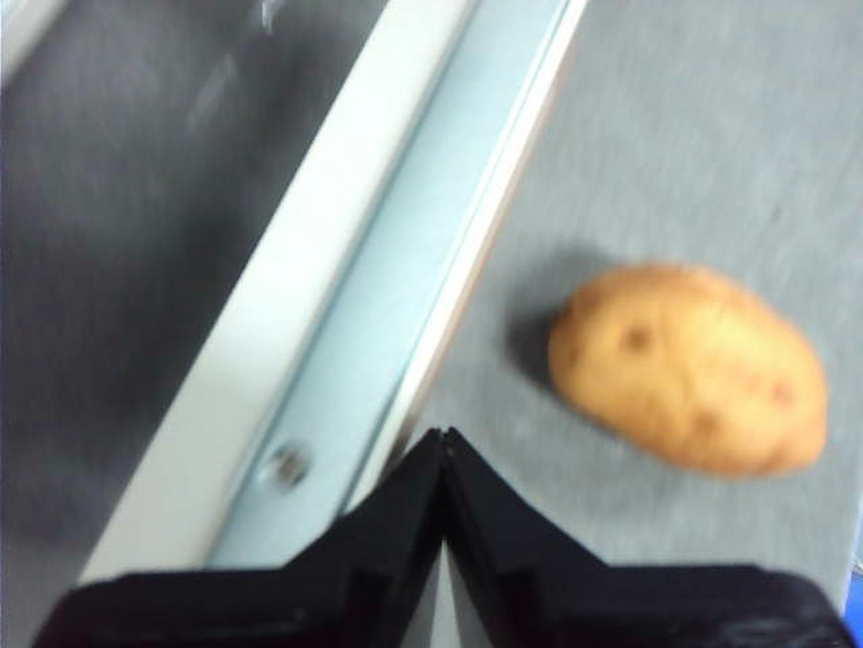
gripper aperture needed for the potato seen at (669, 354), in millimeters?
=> approx. 61 mm
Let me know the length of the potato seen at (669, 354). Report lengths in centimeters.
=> approx. 9.3 cm
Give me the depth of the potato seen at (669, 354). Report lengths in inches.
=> approx. 7.5 in
